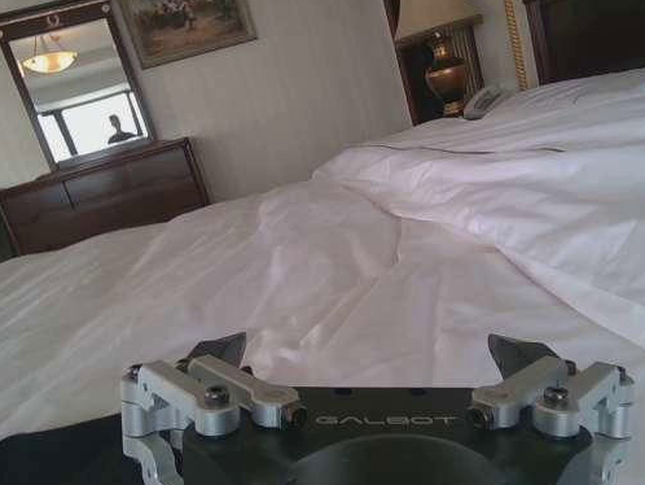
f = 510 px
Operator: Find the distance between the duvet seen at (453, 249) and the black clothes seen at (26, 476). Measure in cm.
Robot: approximately 47.9 centimeters
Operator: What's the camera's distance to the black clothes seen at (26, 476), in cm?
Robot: approximately 40.1 centimeters
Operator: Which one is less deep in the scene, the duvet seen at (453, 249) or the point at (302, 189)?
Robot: the duvet seen at (453, 249)
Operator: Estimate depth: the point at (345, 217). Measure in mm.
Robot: approximately 935 millimeters
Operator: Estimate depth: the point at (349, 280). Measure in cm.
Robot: approximately 62.7 centimeters
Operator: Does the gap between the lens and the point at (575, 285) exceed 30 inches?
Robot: nope
